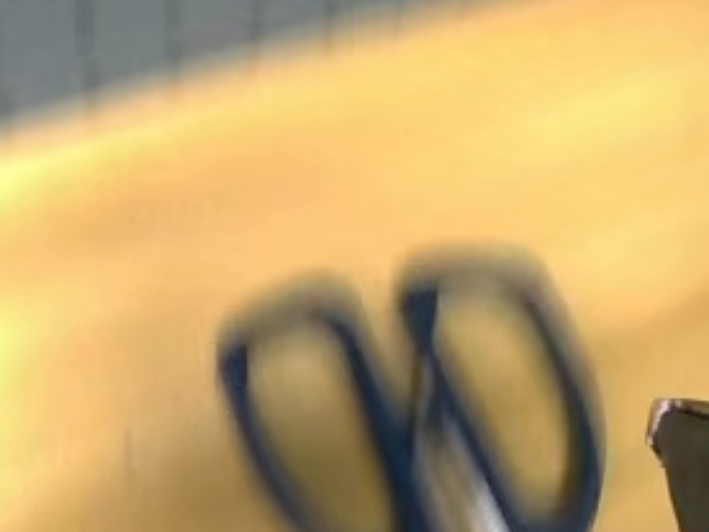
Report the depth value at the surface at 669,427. I'd say 111 millimeters.
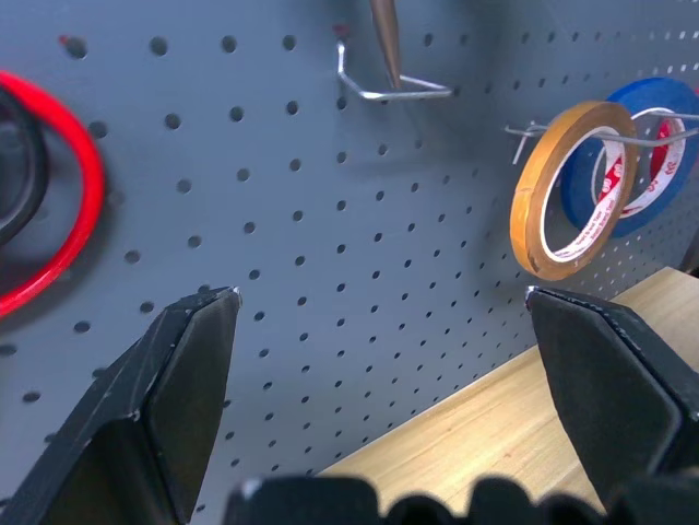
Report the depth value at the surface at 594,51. I'd say 273 millimeters.
